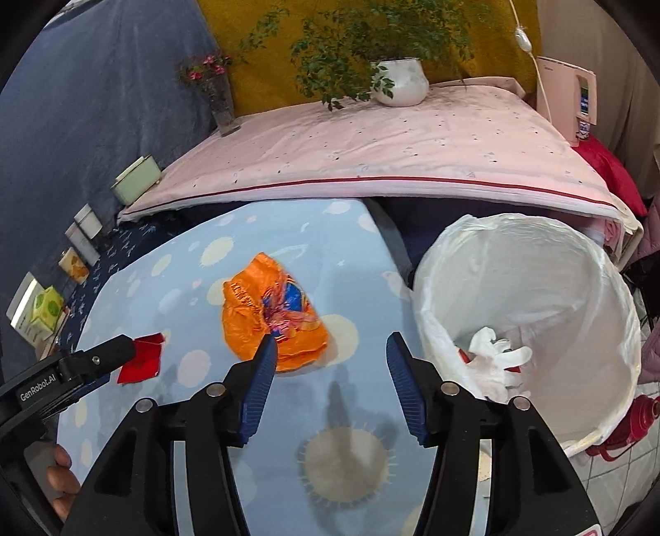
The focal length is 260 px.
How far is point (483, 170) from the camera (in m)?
0.269
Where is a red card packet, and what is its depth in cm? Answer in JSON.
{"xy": [140, 357], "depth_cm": 24.8}
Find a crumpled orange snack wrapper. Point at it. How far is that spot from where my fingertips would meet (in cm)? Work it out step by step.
Where the fingertips would meet: pixel (333, 347), depth ≈ 12.9 cm
Crumpled orange snack wrapper: pixel (270, 313), depth ≈ 24.6 cm
Forward = object depth − fingertip depth = 24.6 − 12.9 = 11.7 cm
Right of the fingertips ≈ -6.1 cm
Down from the fingertips ≈ 0.0 cm
Total distance = √(forward² + right² + down²) = √(11.7² + (-6.1)² + 0.0²) = 13.2 cm
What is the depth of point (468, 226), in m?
0.232
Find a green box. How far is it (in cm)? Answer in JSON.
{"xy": [136, 179], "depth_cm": 66.1}
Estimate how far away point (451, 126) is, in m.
0.397
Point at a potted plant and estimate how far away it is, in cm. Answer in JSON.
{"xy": [398, 81], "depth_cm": 48.3}
